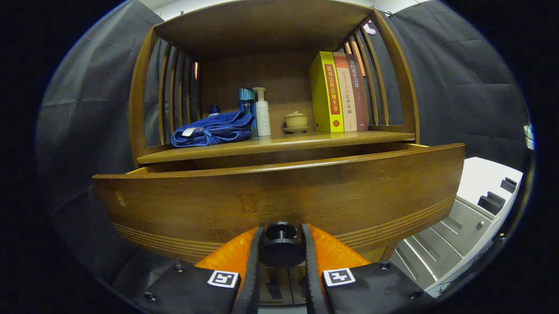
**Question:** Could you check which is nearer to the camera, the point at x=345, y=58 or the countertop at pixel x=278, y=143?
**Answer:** countertop at pixel x=278, y=143

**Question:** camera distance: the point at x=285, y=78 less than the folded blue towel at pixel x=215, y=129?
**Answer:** No.

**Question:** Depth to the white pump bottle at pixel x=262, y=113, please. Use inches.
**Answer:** 21.5

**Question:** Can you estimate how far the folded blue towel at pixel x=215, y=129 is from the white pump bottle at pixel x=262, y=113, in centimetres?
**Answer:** 23.8

